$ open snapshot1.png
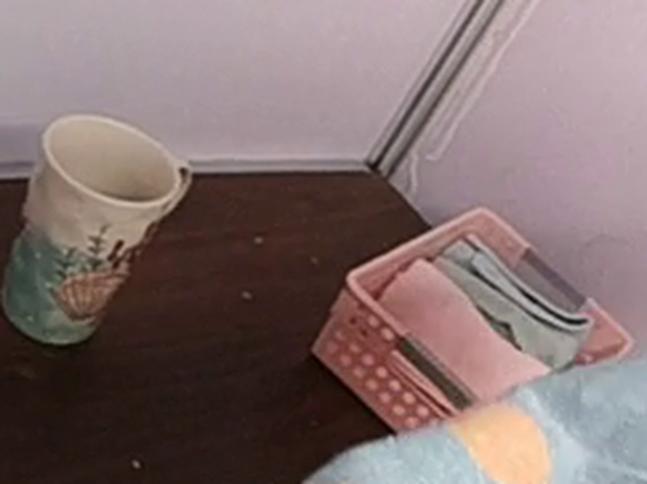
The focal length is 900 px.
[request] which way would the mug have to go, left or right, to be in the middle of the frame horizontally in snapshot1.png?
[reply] Right.
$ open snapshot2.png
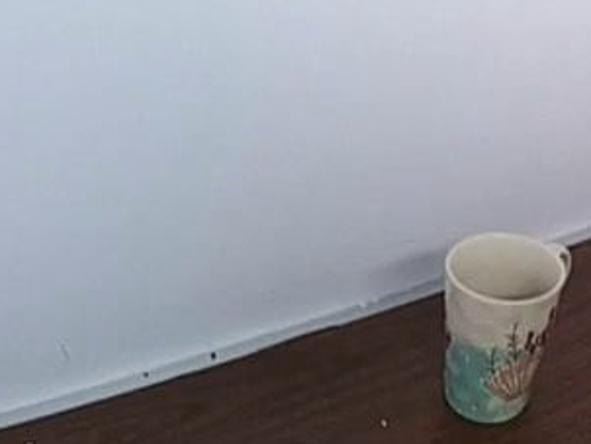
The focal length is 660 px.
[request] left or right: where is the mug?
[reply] Right.
